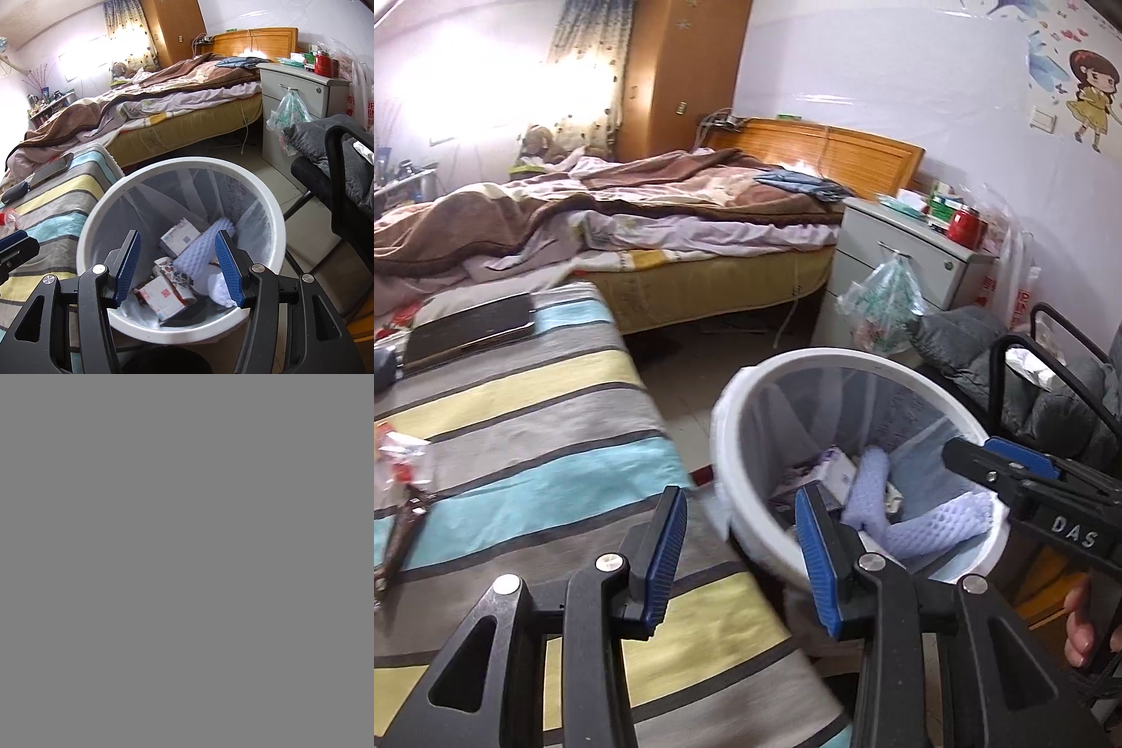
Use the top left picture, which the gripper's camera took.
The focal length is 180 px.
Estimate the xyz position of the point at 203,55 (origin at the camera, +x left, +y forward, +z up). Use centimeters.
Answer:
(-17.3, 128.0, 118.6)

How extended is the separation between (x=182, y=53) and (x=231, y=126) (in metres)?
1.576

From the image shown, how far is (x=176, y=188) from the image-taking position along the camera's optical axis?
289 mm

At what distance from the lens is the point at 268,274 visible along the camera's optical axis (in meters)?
0.071

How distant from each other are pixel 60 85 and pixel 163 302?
3.181 meters

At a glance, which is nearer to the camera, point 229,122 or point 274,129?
point 274,129

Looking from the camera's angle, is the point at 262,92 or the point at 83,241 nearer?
the point at 83,241

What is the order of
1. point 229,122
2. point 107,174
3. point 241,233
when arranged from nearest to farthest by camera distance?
point 241,233 < point 107,174 < point 229,122

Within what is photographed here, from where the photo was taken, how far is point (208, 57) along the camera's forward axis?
1.277 metres

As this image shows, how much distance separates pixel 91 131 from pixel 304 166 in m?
0.901

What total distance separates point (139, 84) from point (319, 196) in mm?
1715

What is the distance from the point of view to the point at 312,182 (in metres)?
0.340

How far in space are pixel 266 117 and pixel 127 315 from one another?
37.83 inches

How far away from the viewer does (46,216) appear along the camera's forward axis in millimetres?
238

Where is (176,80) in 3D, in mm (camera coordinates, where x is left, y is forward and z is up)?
(68, 1211, 835)

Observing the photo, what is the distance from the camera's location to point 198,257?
0.226 m

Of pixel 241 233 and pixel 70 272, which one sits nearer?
pixel 70 272

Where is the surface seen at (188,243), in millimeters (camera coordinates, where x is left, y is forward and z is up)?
(-2, 249, -81)

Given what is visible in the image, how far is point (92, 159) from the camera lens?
14.12 inches

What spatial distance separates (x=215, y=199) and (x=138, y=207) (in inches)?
4.85

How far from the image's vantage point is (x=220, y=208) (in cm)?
29.0

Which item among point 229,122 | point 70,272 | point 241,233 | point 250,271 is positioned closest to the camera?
point 250,271

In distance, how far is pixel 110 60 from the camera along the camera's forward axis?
199.1 cm
